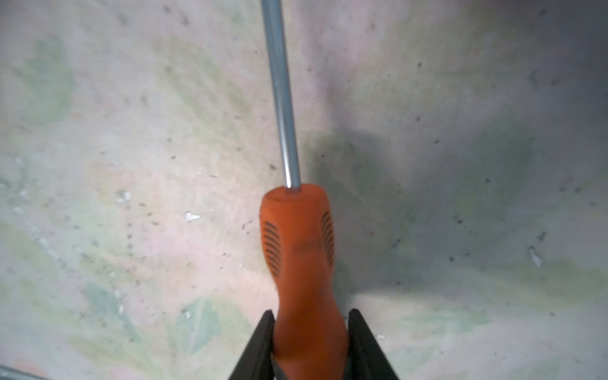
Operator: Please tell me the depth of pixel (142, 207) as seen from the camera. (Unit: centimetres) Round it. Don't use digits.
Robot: Ten centimetres.
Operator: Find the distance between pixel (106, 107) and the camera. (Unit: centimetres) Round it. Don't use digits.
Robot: Eight centimetres.
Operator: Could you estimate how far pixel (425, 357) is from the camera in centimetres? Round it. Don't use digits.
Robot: Twelve centimetres.
